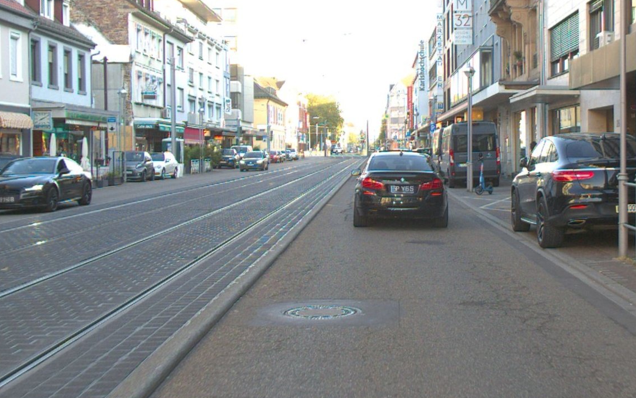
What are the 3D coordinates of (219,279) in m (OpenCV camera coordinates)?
(-1.13, 0.88, 10.68)

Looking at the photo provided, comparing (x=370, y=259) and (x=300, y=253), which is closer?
(x=370, y=259)

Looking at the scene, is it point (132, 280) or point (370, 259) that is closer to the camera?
point (132, 280)

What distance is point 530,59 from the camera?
3884 centimetres

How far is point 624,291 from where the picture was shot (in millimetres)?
9726

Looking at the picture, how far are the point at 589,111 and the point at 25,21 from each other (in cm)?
2658

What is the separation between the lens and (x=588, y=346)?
7154 millimetres

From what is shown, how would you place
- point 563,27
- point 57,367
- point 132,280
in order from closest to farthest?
point 57,367 < point 132,280 < point 563,27

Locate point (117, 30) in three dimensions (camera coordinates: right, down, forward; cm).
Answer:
(-1334, -1078, 6126)

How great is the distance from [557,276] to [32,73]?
37.1m

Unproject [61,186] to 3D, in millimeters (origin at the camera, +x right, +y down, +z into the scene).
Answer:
(-6900, -350, 25154)

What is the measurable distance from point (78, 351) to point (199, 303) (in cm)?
204

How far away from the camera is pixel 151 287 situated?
10170mm

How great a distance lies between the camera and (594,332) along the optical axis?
7.65 meters

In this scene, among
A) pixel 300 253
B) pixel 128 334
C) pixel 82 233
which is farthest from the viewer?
pixel 82 233

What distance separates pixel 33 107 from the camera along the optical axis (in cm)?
4374

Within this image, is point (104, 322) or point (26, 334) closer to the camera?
point (26, 334)

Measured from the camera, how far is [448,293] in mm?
9908

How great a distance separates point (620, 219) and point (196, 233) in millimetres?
7527

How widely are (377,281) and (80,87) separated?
1684 inches

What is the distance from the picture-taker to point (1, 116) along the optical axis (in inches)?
1560

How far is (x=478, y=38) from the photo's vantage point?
189 ft

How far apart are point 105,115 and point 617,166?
132ft
